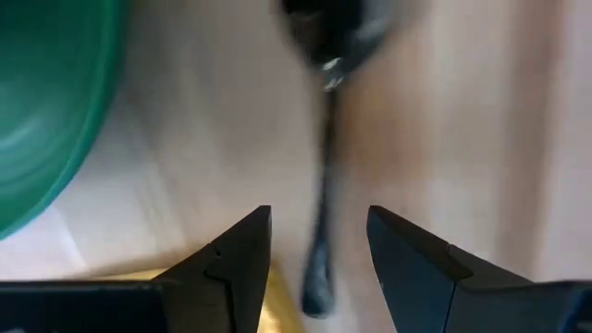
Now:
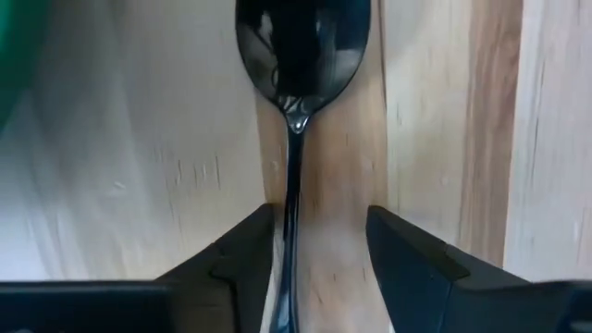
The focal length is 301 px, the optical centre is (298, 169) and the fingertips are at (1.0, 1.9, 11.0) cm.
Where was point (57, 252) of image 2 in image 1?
[152, 204]
